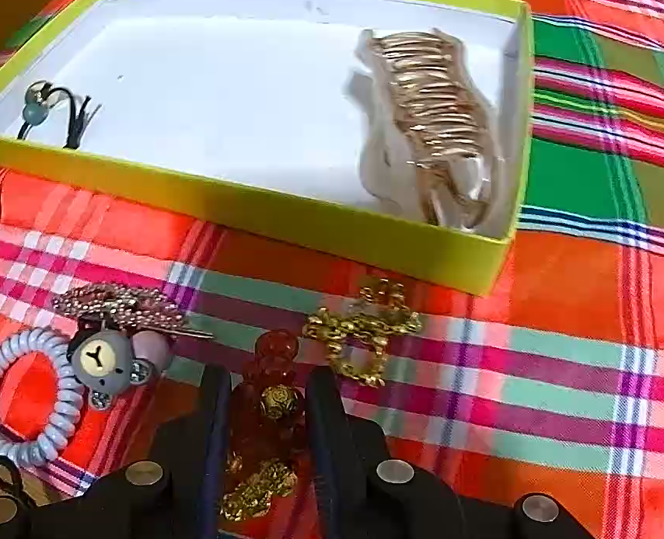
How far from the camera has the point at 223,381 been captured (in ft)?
0.34

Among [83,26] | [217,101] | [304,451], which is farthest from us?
[83,26]

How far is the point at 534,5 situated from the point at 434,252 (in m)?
0.22

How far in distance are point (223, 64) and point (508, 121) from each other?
0.487ft

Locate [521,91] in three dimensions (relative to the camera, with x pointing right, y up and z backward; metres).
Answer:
(0.080, 0.072, -0.178)

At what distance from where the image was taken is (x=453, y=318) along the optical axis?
155mm

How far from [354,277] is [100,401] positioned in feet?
0.31

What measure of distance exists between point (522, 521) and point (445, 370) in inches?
3.13

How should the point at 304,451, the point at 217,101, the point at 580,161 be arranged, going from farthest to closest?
the point at 217,101
the point at 580,161
the point at 304,451

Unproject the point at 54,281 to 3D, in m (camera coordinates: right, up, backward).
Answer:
(-0.114, -0.005, -0.175)

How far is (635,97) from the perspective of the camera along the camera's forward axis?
0.20 meters

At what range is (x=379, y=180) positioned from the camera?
0.18 meters

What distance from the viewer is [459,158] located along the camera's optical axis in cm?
13.1

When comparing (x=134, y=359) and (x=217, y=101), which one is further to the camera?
(x=217, y=101)

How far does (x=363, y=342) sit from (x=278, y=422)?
0.04 meters

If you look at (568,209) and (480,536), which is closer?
(480,536)

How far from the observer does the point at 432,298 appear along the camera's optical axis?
0.524ft

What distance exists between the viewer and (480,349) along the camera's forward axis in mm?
148

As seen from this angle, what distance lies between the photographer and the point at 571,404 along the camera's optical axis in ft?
0.45

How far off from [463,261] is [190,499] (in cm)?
10.5

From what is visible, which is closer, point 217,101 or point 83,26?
point 217,101

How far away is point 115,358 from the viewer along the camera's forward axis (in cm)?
13.2

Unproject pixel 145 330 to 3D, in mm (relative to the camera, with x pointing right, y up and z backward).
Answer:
(-62, -21, -151)
